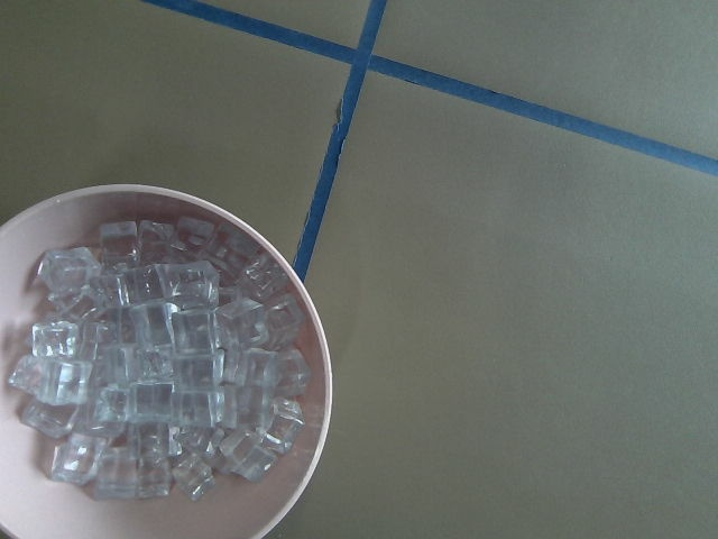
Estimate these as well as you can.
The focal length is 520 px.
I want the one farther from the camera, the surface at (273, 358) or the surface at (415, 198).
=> the surface at (415, 198)
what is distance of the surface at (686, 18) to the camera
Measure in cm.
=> 34.0 centimetres
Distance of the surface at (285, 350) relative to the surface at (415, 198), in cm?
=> 13.4 centimetres
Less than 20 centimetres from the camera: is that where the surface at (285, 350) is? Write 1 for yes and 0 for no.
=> 0
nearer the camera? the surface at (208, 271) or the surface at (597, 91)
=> the surface at (208, 271)
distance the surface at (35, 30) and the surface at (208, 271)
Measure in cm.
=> 21.1 centimetres
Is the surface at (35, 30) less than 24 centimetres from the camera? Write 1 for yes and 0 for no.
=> 0
